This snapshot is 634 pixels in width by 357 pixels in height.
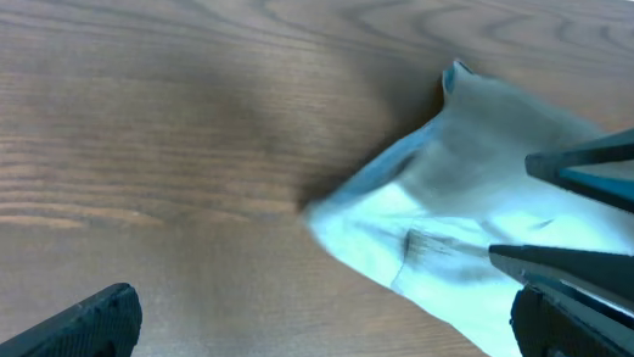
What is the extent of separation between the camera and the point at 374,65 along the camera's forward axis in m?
0.459

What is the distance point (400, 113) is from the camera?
1.465ft

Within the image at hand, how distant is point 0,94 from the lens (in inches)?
13.70

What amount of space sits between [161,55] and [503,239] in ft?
1.249

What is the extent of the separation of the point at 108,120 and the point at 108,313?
0.326 m

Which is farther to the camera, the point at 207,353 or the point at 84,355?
the point at 207,353

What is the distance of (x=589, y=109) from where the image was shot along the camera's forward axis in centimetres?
53.0

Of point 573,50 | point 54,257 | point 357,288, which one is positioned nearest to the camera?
point 54,257

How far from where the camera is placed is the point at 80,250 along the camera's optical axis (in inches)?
12.83

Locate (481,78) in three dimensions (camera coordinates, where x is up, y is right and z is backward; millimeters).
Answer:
(119, 197, -462)

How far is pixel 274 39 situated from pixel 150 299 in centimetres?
28.8

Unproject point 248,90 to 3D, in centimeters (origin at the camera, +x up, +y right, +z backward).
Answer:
(9.1, -7.0, -40.8)

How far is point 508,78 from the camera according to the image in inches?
19.98

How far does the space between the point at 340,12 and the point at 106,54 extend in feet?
0.858

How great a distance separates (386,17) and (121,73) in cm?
31.3

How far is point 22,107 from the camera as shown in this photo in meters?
0.349

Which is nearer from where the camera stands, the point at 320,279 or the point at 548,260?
the point at 548,260

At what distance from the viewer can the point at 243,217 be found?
0.366 m

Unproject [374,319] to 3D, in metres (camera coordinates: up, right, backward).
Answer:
(-0.129, 0.053, -0.366)

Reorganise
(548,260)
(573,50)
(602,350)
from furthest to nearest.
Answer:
(573,50), (548,260), (602,350)

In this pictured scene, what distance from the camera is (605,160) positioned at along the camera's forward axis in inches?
6.77

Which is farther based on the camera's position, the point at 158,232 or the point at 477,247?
the point at 477,247

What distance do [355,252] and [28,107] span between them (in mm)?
320
